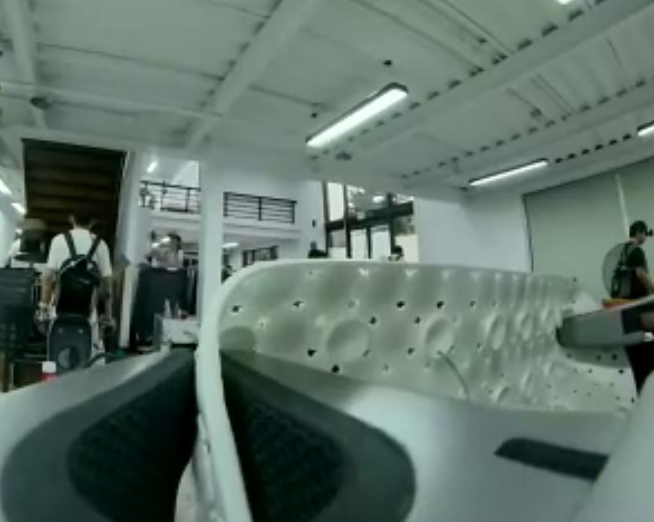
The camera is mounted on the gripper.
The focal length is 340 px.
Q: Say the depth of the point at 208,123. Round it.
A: 2.8 metres.
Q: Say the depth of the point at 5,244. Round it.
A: 3.7 metres.
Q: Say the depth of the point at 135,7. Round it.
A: 1.4 metres.
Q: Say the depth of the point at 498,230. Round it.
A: 6.4 metres.
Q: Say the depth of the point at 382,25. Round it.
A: 2.0 metres.
